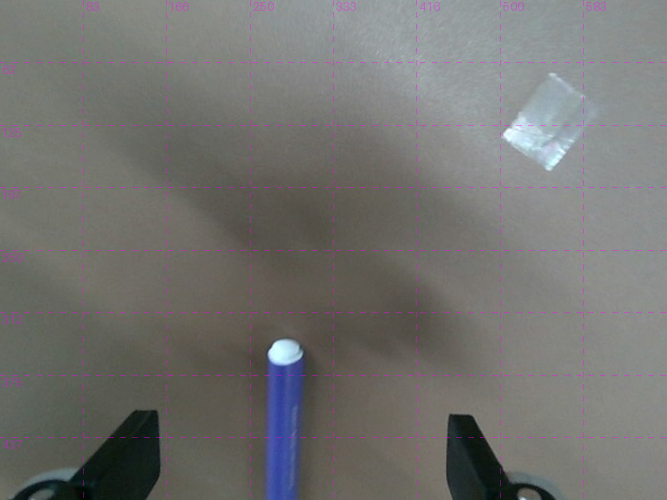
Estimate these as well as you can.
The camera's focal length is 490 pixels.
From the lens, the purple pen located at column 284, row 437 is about 0.229 m away.
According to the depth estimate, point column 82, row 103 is 0.200 m from the camera.
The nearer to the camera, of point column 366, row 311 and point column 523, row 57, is point column 523, row 57.
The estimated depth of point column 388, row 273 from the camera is 0.209 m.
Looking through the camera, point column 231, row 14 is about 0.184 m away.
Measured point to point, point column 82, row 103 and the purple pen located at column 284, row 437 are 0.171 m apart.
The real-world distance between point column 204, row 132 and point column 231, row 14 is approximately 0.047 m.
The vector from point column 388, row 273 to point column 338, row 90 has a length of 0.078 m.
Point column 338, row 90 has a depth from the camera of 0.188 m.
